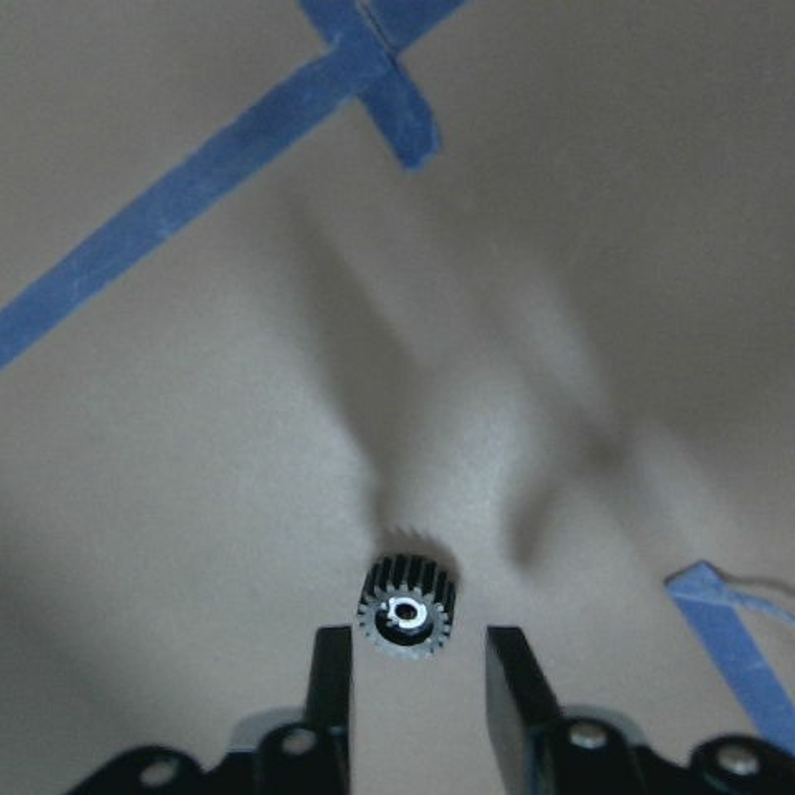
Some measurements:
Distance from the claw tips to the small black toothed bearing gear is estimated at 1.8 centimetres.
